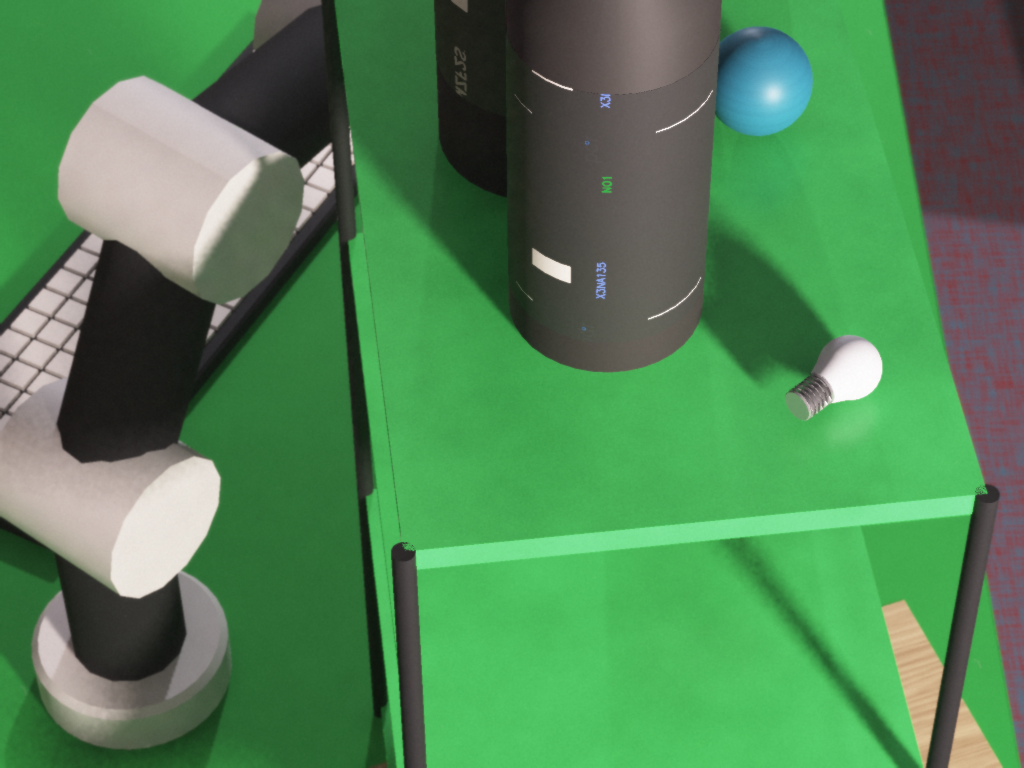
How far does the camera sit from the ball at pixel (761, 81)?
1.02 metres

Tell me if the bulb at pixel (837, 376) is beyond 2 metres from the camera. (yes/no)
no

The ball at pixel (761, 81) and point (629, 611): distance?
0.23 metres

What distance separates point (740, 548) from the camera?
1.15 metres

